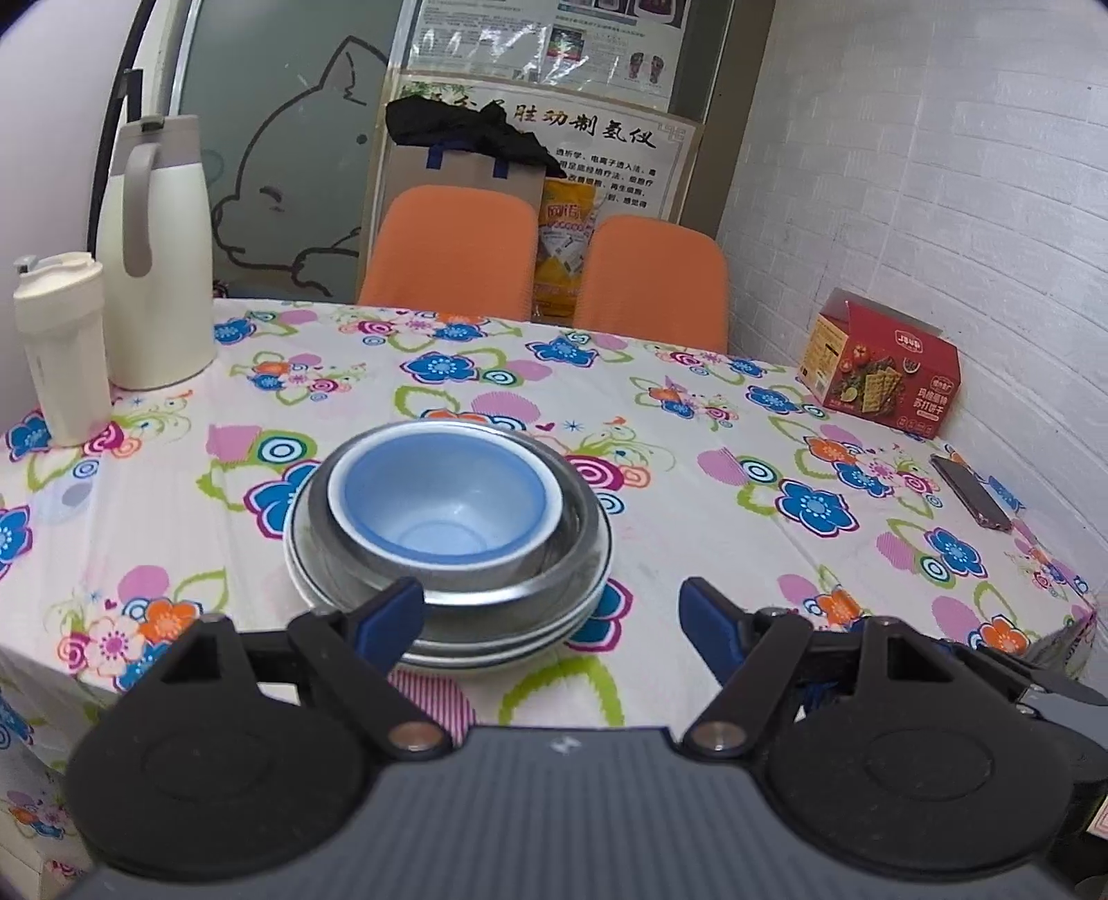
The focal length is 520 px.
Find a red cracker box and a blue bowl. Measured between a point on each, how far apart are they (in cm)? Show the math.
Red cracker box: pixel (874, 363), depth ≈ 63.5 cm
Blue bowl: pixel (429, 495), depth ≈ 28.7 cm
Offset in the image plane ≈ 53.6 cm
Depth offset = 63.5 - 28.7 = 34.8 cm
Total distance = sqrt(offset in the image plane^2 + depth offset^2) = sqrt(53.6^2 + 34.8^2) = 63.9 cm
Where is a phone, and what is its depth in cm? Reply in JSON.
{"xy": [963, 482], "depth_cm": 54.9}
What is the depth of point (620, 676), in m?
0.25
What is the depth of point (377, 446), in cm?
26.9
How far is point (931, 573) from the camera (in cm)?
37.9
